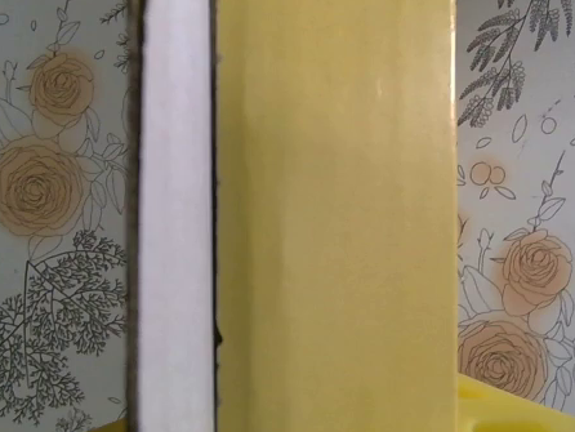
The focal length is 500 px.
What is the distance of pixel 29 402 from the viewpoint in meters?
0.207

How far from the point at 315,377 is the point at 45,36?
0.665 ft

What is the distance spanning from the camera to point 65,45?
20.7cm

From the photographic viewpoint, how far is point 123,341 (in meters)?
0.203

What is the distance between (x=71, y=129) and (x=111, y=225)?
4.2cm

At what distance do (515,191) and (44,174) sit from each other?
0.608 feet

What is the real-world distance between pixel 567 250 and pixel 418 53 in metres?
0.159

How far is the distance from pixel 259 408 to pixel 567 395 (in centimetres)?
17.5

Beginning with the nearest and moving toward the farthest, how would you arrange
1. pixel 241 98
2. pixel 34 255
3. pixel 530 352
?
pixel 241 98 < pixel 530 352 < pixel 34 255

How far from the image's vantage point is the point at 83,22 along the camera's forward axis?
0.678 feet

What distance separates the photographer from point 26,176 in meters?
0.208

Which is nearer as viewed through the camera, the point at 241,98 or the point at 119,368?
the point at 241,98

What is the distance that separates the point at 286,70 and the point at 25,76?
7.54 inches

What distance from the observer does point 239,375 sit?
55mm

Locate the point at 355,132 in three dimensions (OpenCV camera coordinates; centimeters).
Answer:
(0.8, -1.0, 5.7)

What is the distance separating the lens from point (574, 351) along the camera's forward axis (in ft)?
0.601

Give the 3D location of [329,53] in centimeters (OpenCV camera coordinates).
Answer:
(0.5, -1.8, 5.5)

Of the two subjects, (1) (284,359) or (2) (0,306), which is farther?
(2) (0,306)

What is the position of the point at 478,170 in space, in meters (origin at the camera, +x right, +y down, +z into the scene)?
(0.074, -0.017, 0.188)

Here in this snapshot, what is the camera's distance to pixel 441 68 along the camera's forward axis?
0.197 feet

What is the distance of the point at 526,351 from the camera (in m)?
0.185

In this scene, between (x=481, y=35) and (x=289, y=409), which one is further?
(x=481, y=35)

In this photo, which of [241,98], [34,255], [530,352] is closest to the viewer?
[241,98]
